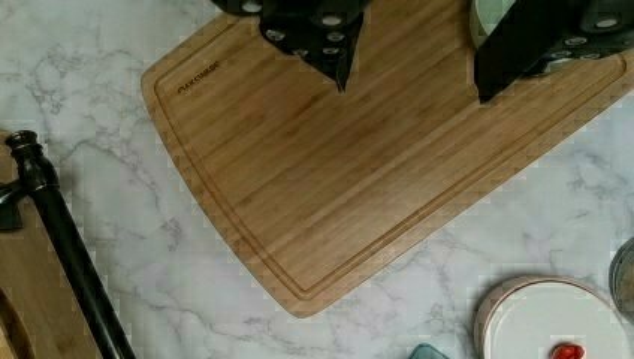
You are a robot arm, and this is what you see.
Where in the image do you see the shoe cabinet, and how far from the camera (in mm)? I'd need a view that shows the shoe cabinet, and this one doesn't.
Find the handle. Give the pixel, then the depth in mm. x=68, y=247, 378mm
